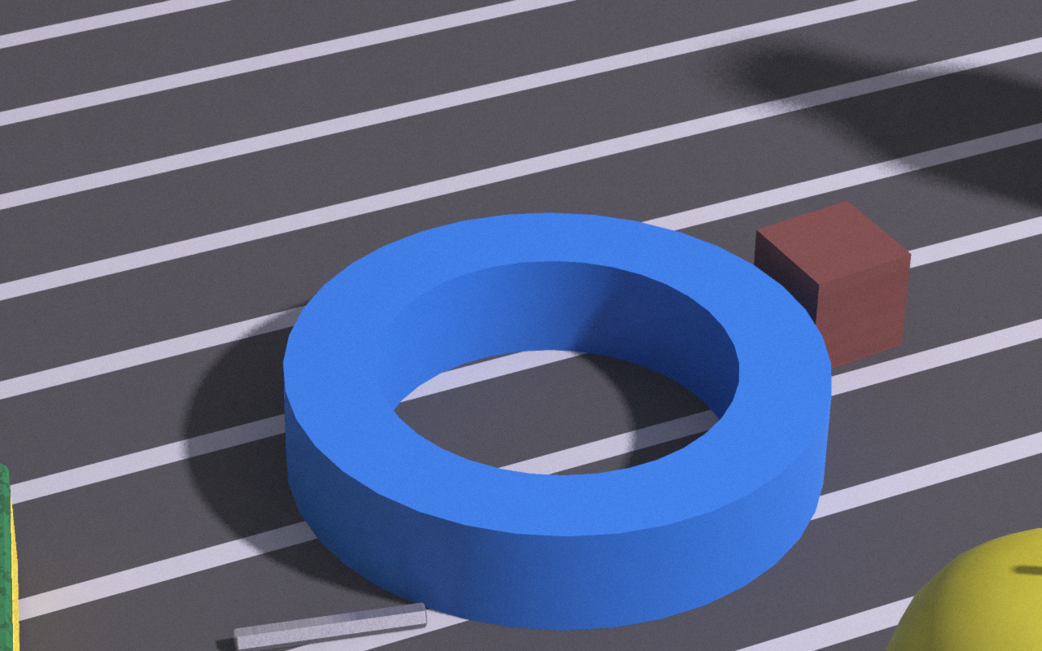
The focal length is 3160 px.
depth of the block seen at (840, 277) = 0.686m.
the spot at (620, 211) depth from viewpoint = 0.751m.
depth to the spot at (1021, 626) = 0.542m.
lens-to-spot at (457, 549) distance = 0.619m.
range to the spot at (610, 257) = 0.692m.
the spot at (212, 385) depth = 0.691m.
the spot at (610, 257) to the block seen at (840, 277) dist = 0.050m.
